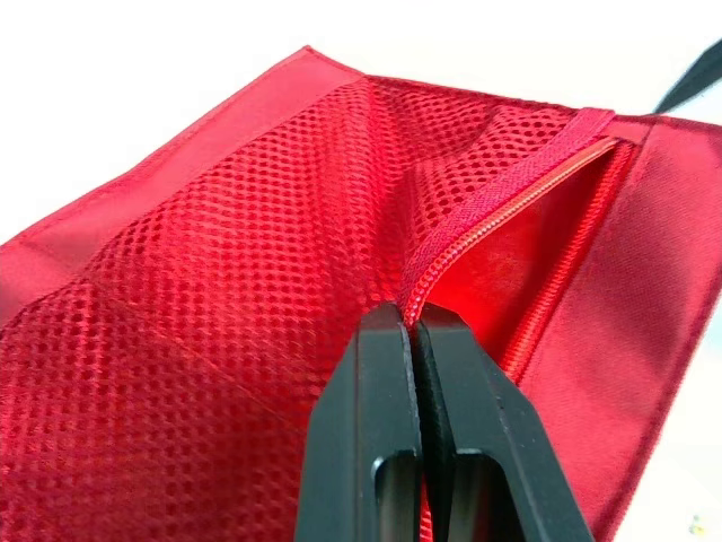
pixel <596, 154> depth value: 0.110 m
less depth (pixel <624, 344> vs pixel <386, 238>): Pixel <624, 344>
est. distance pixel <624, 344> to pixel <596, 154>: 0.047 m
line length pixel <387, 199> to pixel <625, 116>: 0.070 m
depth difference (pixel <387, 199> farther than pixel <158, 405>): 0.032 m
